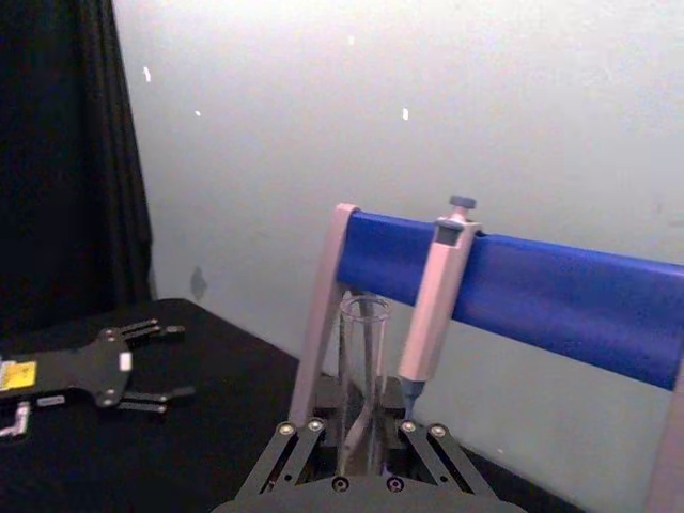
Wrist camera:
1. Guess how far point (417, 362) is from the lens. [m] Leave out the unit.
0.300
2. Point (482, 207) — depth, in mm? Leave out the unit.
417
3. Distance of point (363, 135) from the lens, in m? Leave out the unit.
0.499
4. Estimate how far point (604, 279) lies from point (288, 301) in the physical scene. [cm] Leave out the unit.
48.1
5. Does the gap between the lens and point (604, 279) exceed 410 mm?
no
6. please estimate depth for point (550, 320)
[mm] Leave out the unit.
269
